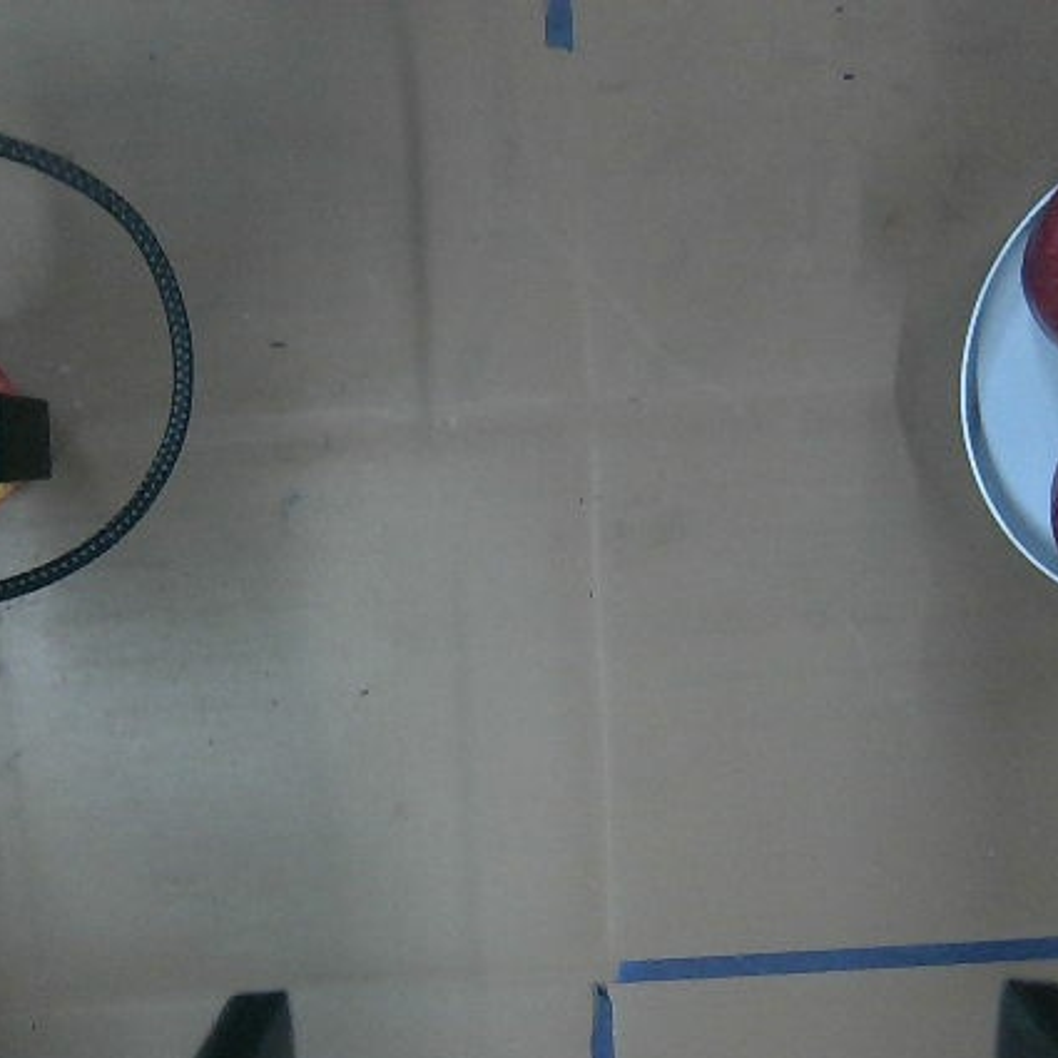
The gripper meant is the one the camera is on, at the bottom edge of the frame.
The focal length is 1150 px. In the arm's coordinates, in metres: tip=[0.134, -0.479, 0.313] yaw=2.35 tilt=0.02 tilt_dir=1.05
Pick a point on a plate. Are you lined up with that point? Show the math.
Plate: pixel (1031, 392)
Spot straight below the gripper: (581, 655)
Error right in the image ~ 0.178 m
Error up in the image ~ 0.103 m
Image right, in the arm's axes = (cos(yaw), sin(yaw)) = (cos(2.35), sin(2.35)) = (-0.703, 0.711)
Image up, in the arm's axes = (-sin(yaw), cos(yaw)) = (-0.711, -0.703)
Move = error right * image right + error up * image up = 0.178 * (-0.703, 0.711) + 0.103 * (-0.711, -0.703) = (-0.198, 0.054) m
New position = tip + move = (0.134, -0.479) + (-0.198, 0.054) = (-0.064, -0.425) m
Length of the move = sqrt((-0.198)**2 + 0.054**2) = 0.205 m
Lined up (within 0.02 m)? 0.205 >= 0.02, so no
